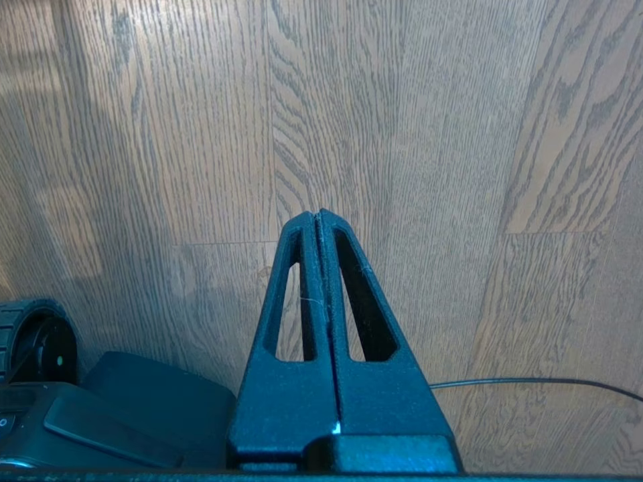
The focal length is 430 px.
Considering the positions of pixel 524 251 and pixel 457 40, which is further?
pixel 524 251

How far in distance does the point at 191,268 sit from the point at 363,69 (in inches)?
11.38

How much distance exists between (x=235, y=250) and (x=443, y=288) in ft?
0.83

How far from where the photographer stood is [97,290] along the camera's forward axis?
50.9 cm

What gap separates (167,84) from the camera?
0.41 meters

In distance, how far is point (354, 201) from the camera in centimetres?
47.5

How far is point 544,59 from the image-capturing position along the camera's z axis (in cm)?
42.5

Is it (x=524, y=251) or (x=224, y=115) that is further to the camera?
(x=524, y=251)

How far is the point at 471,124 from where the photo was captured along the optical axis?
446 millimetres

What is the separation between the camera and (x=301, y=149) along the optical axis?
1.466 ft

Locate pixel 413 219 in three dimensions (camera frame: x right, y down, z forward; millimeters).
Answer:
(100, -23, 488)

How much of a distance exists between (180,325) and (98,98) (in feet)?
0.94

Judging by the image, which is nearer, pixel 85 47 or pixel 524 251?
pixel 85 47

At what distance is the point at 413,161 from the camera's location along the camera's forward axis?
1.505 ft

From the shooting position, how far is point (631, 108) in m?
0.46

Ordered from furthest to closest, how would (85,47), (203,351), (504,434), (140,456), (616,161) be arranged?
(504,434), (203,351), (616,161), (85,47), (140,456)

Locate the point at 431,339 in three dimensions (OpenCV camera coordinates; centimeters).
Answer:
(13.9, 12.6, 56.5)

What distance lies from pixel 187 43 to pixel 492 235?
381 mm

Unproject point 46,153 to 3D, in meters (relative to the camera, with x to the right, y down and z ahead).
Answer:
(-0.291, -0.092, 0.429)

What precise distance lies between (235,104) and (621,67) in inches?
14.60

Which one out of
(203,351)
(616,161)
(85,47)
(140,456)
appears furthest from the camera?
(203,351)

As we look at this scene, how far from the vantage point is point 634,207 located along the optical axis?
0.51 meters

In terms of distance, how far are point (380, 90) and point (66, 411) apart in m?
0.40
